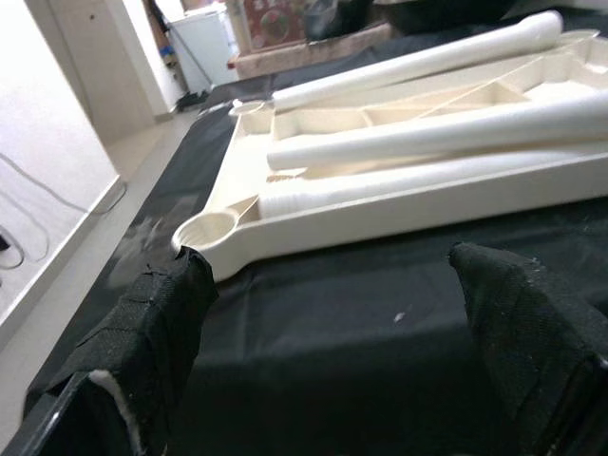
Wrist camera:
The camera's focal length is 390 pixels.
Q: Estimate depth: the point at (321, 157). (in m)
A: about 0.311 metres
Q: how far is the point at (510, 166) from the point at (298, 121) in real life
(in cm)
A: about 29.3 centimetres
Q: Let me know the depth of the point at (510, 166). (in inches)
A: about 10.4 inches
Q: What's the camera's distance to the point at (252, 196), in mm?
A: about 290 millimetres
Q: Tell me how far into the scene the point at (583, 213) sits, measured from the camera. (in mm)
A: about 265 millimetres
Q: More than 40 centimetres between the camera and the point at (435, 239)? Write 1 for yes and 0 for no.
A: 0
